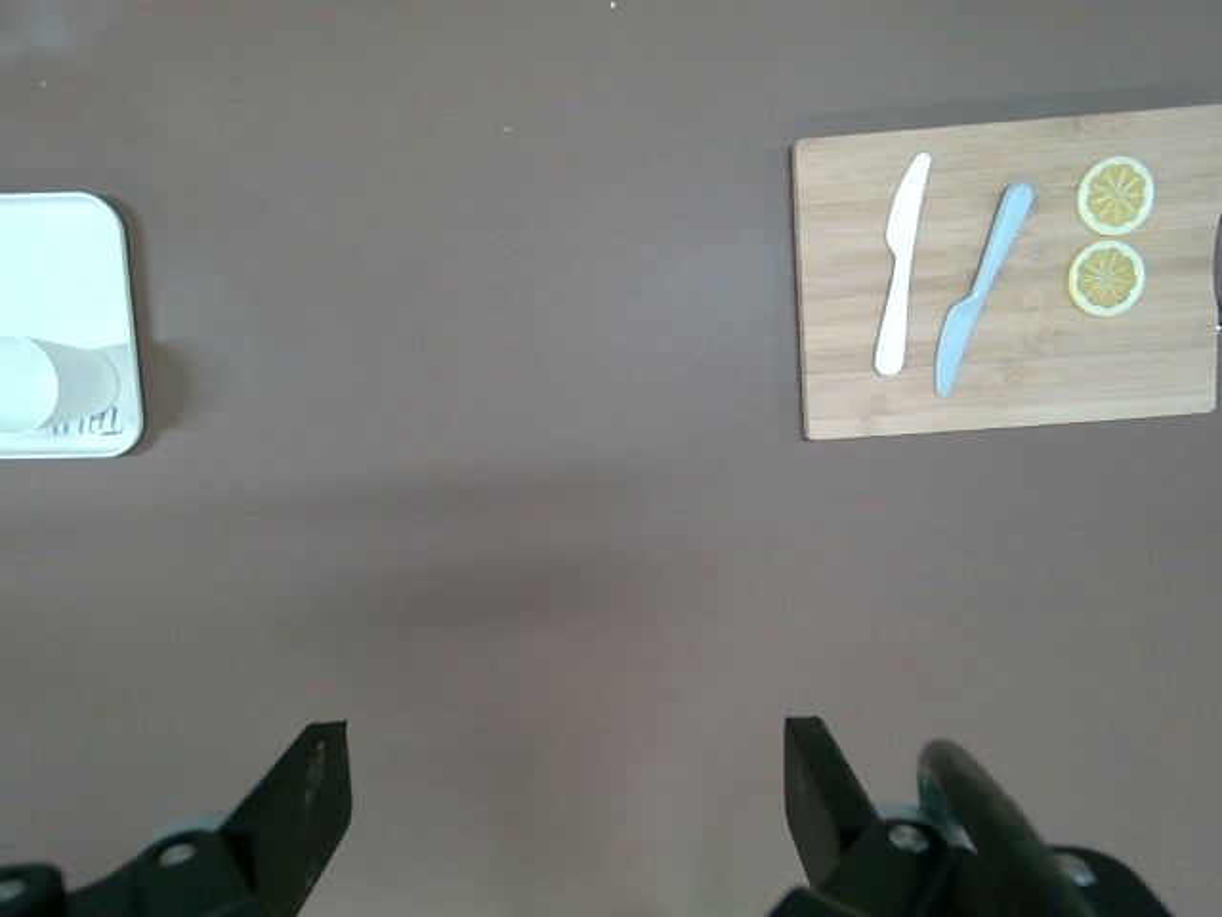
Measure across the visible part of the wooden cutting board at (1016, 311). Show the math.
True size ≈ 24.0 cm
Edges: (1003, 122), (1024, 425)
Size in the image = sqrt((1024 - 1003)^2 + (425 - 122)^2) = 304 px
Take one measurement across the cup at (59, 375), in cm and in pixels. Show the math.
True size ≈ 6.2 cm
Edges: (59, 344), (59, 423)
Size in the image = 423 - 344 = 79 px
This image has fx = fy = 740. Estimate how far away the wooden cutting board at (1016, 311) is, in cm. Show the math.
Depth = focal length * true size / size in the image = 740 * 24.0 / 304 = 58.4 cm
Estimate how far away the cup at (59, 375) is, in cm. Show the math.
Depth = focal length * true size / size in the image = 740 * 6.2 / 79 = 58.1 cm
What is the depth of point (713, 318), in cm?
61.1
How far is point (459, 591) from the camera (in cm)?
64.6
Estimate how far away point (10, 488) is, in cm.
64.8
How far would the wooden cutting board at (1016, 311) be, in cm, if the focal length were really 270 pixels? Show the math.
Depth = focal length * true size / size in the image = 270 * 24.0 / 304 = 21.3 cm
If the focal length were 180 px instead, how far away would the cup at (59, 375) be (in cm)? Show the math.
Depth = focal length * true size / size in the image = 180 * 6.2 / 79 = 14.1 cm
